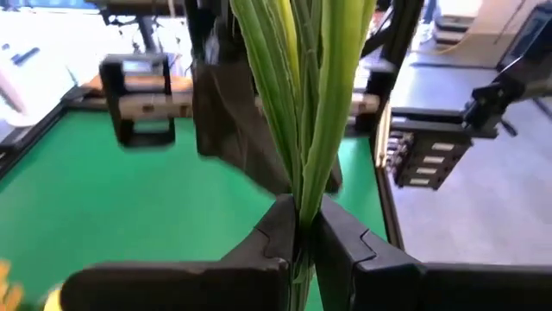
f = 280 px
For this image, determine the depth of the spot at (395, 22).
Around 48.8 centimetres.
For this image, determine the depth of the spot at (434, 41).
Around 306.7 centimetres.
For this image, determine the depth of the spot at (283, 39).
Around 8.5 centimetres.
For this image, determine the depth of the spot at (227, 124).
Around 15.8 centimetres.
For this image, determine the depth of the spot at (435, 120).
Around 69.2 centimetres.
